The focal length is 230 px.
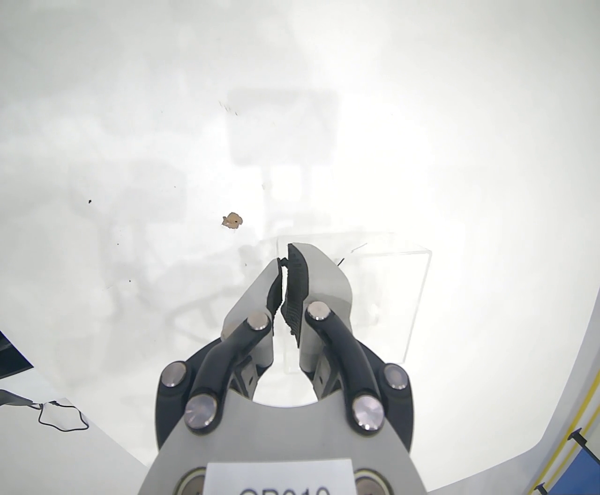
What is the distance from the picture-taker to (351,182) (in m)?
0.158

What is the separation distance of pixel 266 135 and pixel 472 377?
0.331 m

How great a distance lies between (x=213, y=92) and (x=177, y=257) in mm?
113

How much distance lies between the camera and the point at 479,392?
258 millimetres

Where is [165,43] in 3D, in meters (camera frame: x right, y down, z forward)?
(-0.070, -0.114, 0.121)

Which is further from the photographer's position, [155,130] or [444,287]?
[444,287]

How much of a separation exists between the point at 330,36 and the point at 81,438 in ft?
6.682

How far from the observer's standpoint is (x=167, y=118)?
135 millimetres

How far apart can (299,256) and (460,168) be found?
0.477 feet

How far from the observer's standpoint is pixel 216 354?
0.072 m

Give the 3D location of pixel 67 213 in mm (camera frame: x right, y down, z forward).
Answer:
(-151, -21, 150)

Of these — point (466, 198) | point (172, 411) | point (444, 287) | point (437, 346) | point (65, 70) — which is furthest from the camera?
point (437, 346)

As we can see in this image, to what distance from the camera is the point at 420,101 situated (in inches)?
5.58

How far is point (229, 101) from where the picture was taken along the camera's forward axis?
0.442 feet

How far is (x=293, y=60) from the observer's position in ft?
0.424

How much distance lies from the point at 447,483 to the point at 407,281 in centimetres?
43.5

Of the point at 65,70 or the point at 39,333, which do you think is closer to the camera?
the point at 65,70

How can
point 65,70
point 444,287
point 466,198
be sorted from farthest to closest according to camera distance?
point 444,287, point 466,198, point 65,70

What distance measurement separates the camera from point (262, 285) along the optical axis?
0.107 metres

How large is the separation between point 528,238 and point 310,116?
219mm

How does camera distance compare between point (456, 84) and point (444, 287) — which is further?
point (444, 287)

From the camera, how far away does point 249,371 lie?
7.8cm

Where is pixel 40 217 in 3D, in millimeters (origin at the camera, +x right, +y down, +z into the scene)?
(-171, -19, 148)
